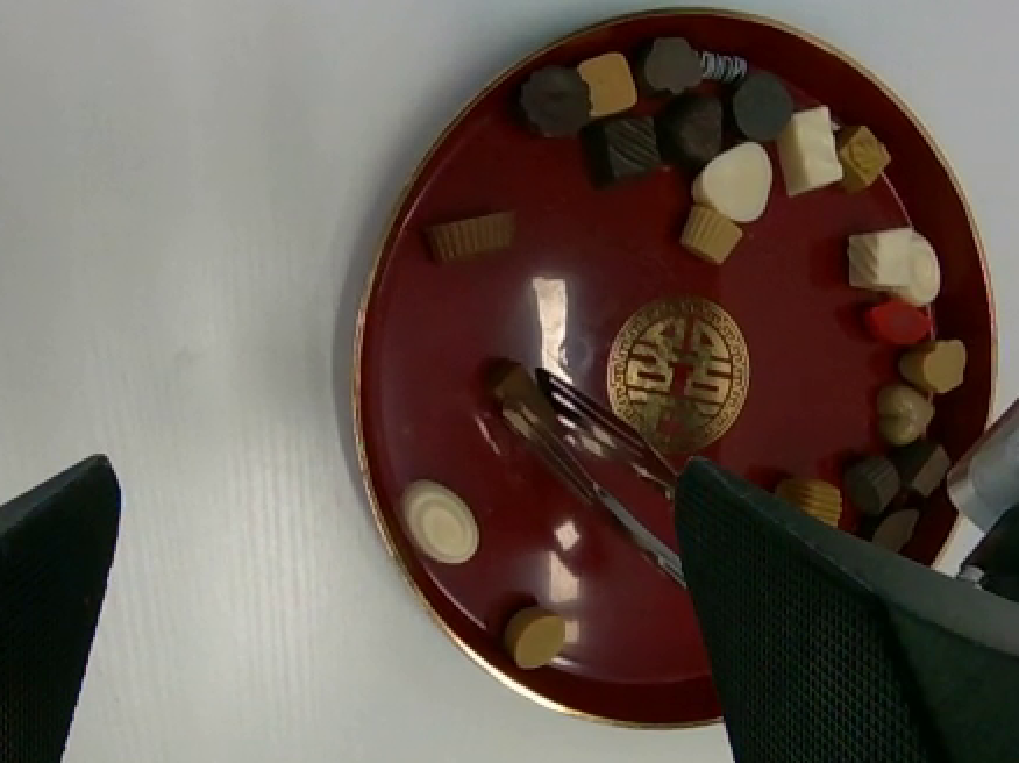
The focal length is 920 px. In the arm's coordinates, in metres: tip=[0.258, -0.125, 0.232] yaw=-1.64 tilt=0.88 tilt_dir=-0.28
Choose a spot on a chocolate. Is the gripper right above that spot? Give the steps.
Chocolate: at (557, 94)
Where the gripper would land: (264, 403)
Error right in the image ≈ 0.112 m
Error up in the image ≈ 0.122 m
Image right, in the arm's axes = (cos(yaw), sin(yaw)) = (cos(-1.64), sin(-1.64)) = (-0.069, -0.998)
Image up, in the arm's axes = (-sin(yaw), cos(yaw)) = (0.998, -0.069)
Move = error right × image right + error up × image up = 0.112 × (-0.069, -0.998) + 0.122 × (0.998, -0.069) = (0.114, -0.120) m
Goal = tip + move = (0.258, -0.125) + (0.114, -0.120) = (0.372, -0.245) m
Distance to move = √(0.114² + (-0.120)²) = 0.166 m
Lined up (within 0.02 m)? 0.166 ≥ 0.02, so no
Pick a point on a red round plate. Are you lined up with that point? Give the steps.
Red round plate: at (545, 303)
Where the gripper would land: (264, 403)
Error right in the image ≈ 0.116 m
Error up in the image ≈ 0.040 m
Image right, in the arm's axes = (cos(yaw), sin(yaw)) = (cos(-1.64), sin(-1.64)) = (-0.069, -0.998)
Image up, in the arm's axes = (-sin(yaw), cos(yaw)) = (0.998, -0.069)
Move = error right × image right + error up × image up = 0.116 × (-0.069, -0.998) + 0.040 × (0.998, -0.069) = (0.032, -0.119) m
Goal = tip + move = (0.258, -0.125) + (0.032, -0.119) = (0.290, -0.244) m
Distance to move = √(0.032² + (-0.119)²) = 0.123 m
Lined up (within 0.02 m)? 0.123 ≥ 0.02, so no
